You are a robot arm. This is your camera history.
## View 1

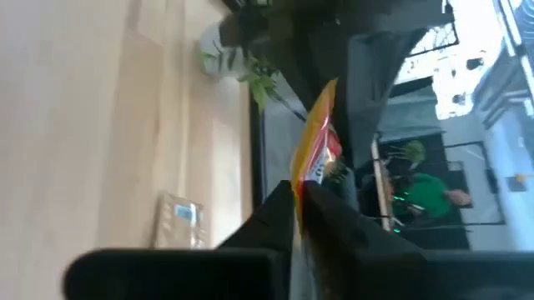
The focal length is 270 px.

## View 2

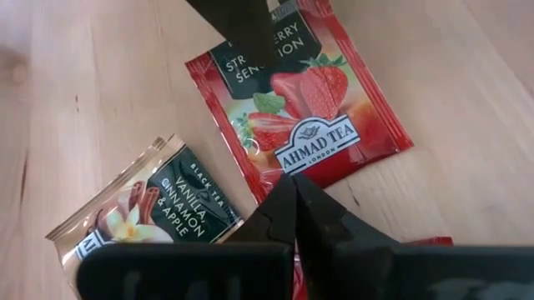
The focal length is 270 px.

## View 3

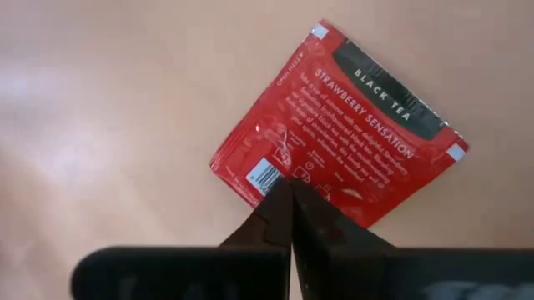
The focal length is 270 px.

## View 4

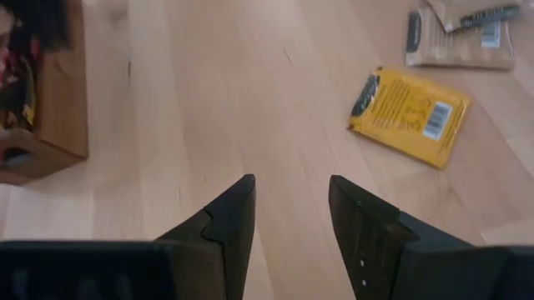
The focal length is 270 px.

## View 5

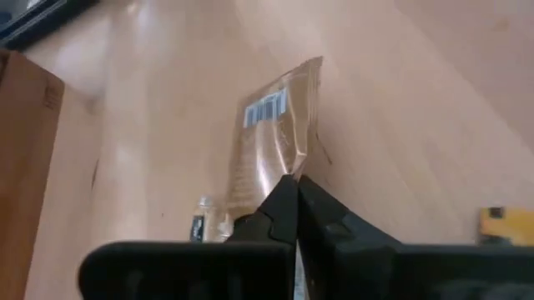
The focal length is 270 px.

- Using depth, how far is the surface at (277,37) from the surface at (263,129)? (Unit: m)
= 0.1
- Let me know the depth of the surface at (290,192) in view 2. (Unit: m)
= 0.1
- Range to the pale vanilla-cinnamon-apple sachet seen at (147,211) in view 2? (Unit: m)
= 0.1
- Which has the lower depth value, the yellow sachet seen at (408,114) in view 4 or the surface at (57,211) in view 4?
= yellow sachet seen at (408,114) in view 4
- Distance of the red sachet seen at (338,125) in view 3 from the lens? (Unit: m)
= 0.1
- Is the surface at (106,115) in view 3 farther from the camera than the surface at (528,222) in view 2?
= yes
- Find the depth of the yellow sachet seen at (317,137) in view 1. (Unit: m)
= 0.1
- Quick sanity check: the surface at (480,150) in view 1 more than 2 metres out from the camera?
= yes
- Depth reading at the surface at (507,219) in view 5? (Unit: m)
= 0.1
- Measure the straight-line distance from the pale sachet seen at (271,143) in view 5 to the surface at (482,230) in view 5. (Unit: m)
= 0.1
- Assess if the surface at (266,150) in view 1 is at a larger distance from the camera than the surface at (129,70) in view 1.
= yes
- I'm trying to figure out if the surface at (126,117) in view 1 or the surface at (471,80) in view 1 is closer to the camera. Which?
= surface at (126,117) in view 1
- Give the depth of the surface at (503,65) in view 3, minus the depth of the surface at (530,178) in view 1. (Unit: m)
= -3.0
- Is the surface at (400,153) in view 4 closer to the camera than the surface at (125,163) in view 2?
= no
